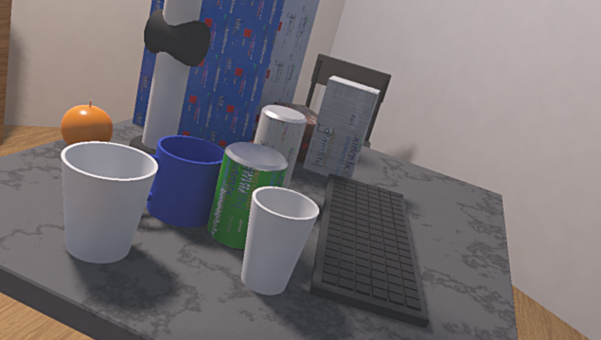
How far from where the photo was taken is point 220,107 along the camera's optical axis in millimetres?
909

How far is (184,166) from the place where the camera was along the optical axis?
61.0 cm

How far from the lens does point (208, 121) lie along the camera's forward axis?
0.917 metres

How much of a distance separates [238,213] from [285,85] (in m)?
0.492

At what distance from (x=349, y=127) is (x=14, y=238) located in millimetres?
535

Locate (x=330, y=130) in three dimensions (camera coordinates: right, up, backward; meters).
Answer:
(0.050, 0.066, -0.904)

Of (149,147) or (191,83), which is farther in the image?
(191,83)

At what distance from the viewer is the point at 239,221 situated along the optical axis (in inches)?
23.84

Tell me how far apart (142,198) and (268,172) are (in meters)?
0.139

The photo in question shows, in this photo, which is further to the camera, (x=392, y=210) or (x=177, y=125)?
(x=392, y=210)

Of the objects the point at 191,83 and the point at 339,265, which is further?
the point at 191,83

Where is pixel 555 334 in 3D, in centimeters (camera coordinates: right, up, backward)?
(120.1, -77.8, -256.8)

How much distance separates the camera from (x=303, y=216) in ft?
1.876

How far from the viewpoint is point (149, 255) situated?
56.5 centimetres

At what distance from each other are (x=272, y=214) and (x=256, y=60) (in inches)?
16.95

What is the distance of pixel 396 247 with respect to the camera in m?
0.706

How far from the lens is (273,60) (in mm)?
1012
